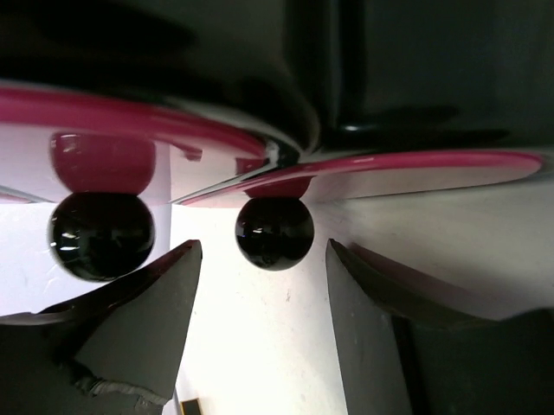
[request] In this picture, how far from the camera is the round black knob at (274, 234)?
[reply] approximately 12.2 centimeters
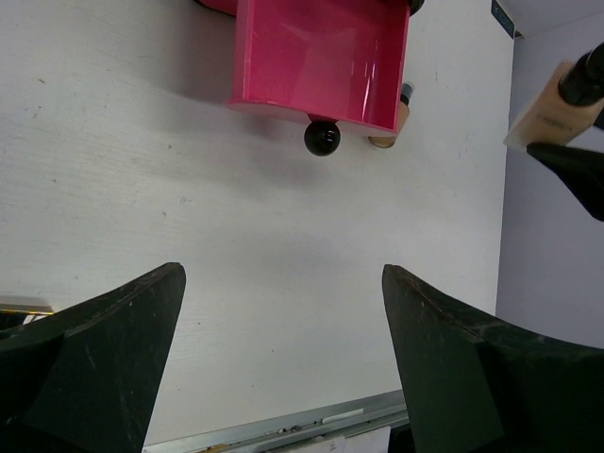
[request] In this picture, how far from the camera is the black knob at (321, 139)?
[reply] approximately 30.1 centimeters
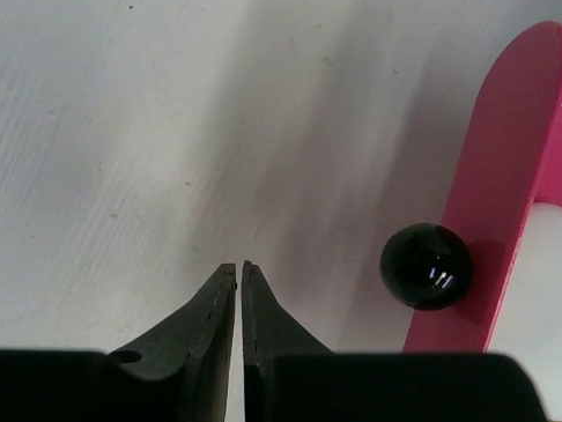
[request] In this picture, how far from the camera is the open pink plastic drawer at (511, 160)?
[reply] approximately 15.3 centimeters
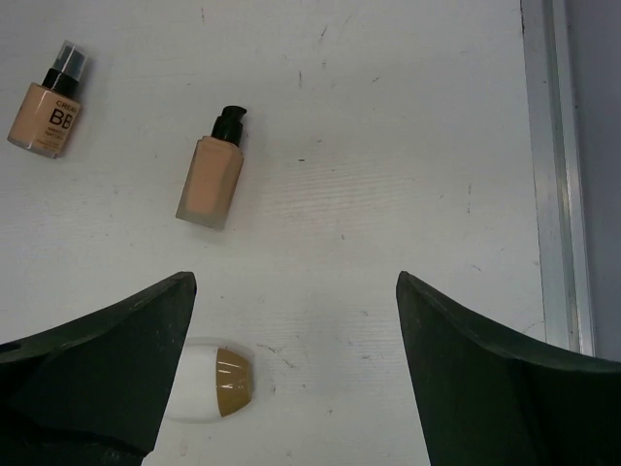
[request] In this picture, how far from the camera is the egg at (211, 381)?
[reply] approximately 30.4 centimeters
